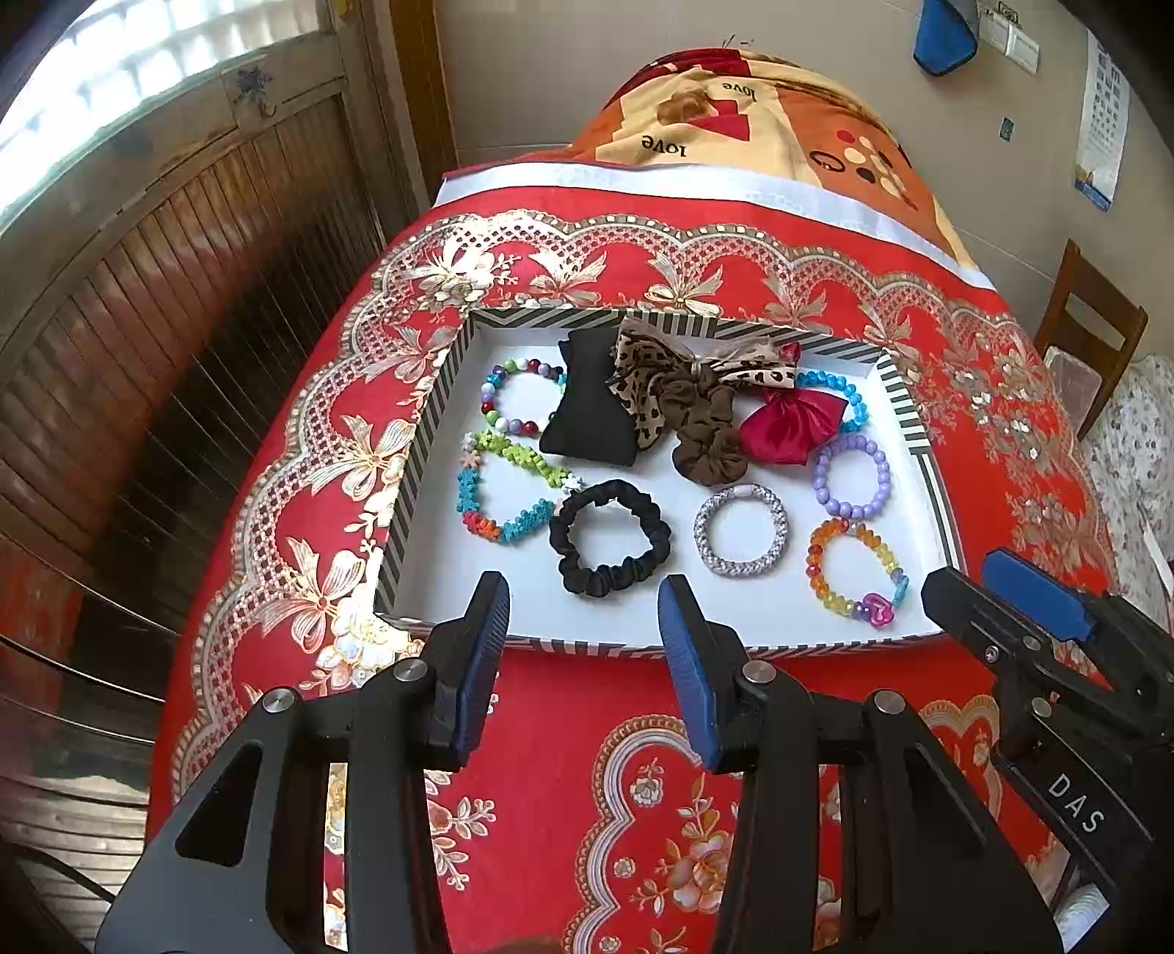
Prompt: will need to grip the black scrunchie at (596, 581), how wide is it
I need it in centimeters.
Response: 5.8 cm.

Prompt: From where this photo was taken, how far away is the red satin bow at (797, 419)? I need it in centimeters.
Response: 26.6 cm.

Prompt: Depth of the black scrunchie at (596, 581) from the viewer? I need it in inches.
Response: 8.9 in.

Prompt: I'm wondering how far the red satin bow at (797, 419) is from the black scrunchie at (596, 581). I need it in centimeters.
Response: 16.4 cm.

